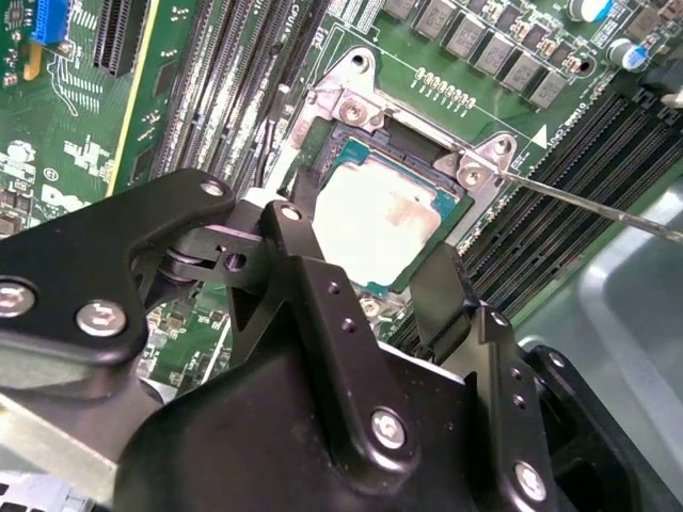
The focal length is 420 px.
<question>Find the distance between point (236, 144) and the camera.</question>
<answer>14.6 centimetres.</answer>
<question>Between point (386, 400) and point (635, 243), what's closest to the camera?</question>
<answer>Point (386, 400).</answer>
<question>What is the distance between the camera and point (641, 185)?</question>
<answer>15.0 centimetres.</answer>
